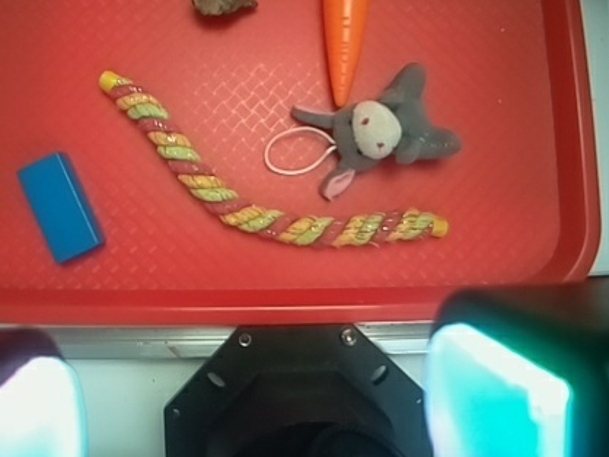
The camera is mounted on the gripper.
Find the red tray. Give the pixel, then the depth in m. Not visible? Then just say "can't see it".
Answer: (x=252, y=271), 0.290 metres
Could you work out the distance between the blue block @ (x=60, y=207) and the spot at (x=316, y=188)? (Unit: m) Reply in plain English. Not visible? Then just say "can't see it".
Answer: roughly 0.153 metres
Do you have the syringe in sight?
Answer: no
